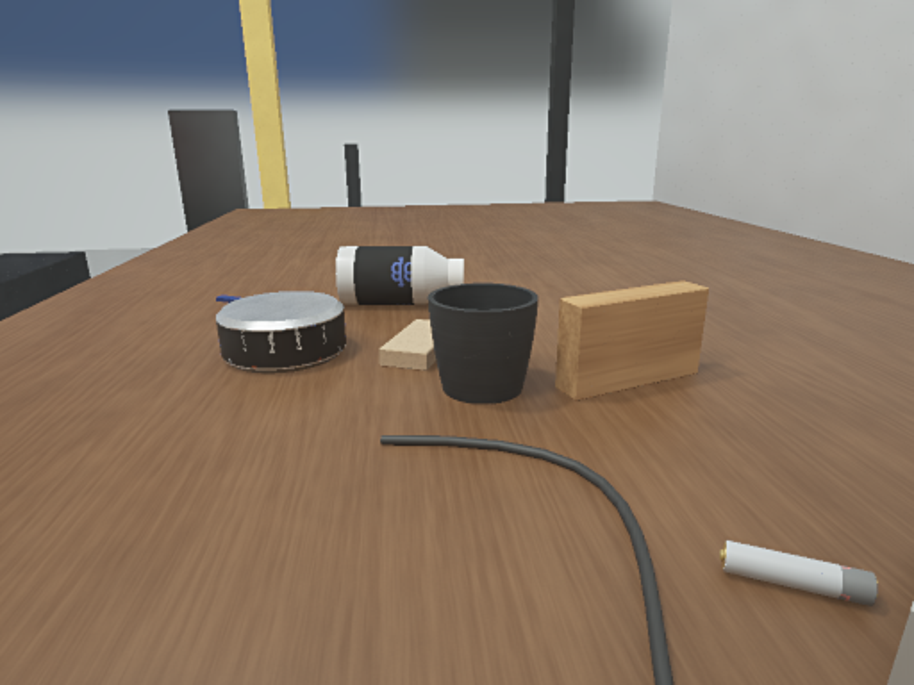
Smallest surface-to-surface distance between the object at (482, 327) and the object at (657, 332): 12 mm
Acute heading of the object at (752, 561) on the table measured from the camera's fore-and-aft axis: 68°
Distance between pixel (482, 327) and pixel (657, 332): 111 mm
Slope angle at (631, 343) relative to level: 90°
